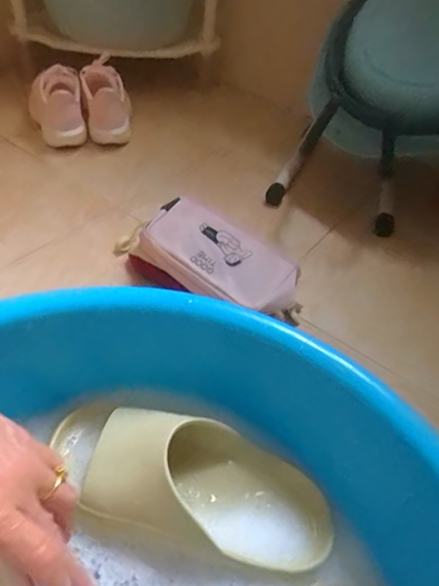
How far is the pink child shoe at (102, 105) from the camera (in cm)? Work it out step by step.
Edge pixels: (102, 54), (116, 145)
Actual size across the line of sight ≈ 18.3 cm
Size in pixels = √((116 − 102)² + (145 − 54)²) = 92 px
Focal length ≈ 430 px
Distance from the camera = focal length × actual size ÷ size in pixels = 430 × 18.3 ÷ 92 = 85.5 cm
